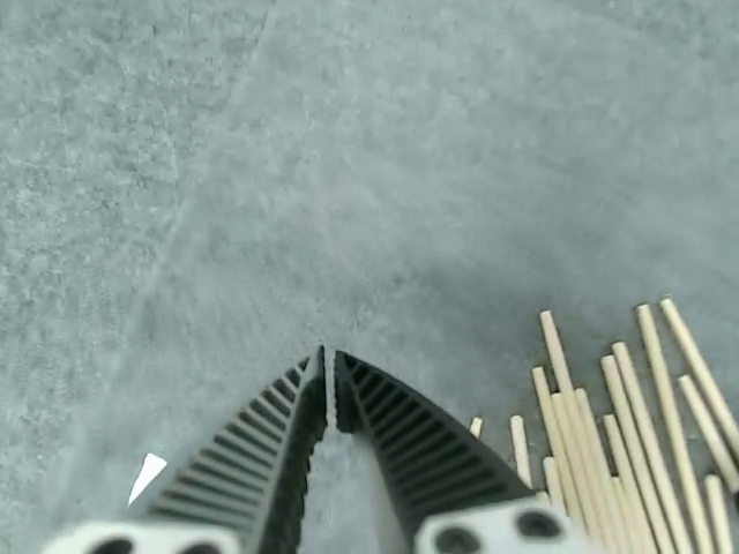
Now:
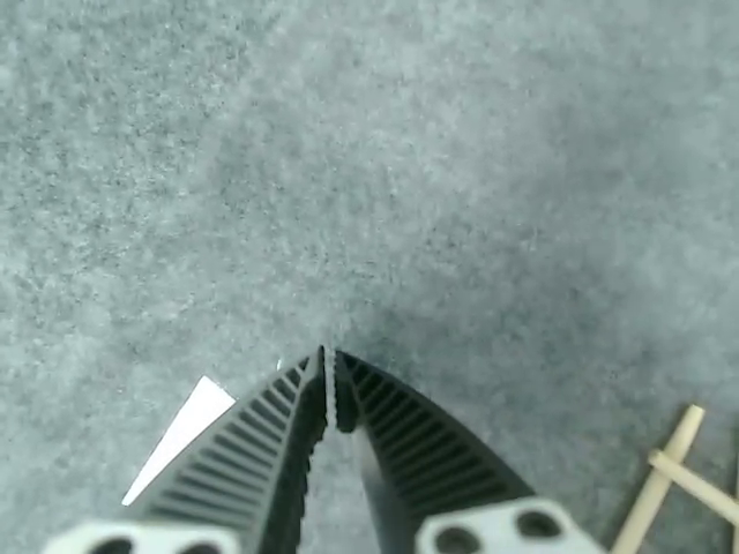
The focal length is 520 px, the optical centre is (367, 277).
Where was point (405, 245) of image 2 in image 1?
[274, 349]
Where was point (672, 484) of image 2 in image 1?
hidden
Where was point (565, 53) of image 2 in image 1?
[355, 212]
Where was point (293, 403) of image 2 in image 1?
on the gripper
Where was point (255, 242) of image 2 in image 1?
[176, 366]
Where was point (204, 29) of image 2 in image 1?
[126, 237]
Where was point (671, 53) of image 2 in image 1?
[421, 200]
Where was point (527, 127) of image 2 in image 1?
[339, 261]
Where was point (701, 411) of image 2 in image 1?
[482, 422]
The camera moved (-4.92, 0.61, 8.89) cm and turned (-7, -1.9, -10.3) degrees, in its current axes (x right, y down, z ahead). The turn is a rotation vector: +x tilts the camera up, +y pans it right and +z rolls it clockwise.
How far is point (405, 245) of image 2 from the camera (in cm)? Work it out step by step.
Same point in image 1: (274, 349)
Lens distortion: small
Without the rotation = (274, 349) rotated by (7, 1.9, 10.3) degrees = (287, 269)
Parallax in x = 287 - 405 = -118 px
Pixels from centre = 287 - 367 = -80 px
Depth = (focal length * move right - pixels from centre * move ahead) / parallax = (520 * (-4.92) - (-80) * 8.89) / (-118) = (-2558.4 - (-711.2)) / (-118) = -1847.2 / (-118) = 15.7 cm
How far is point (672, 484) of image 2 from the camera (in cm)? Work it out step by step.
Same point in image 1: hidden, so can't triangulate
Depth: about 15.8 cm
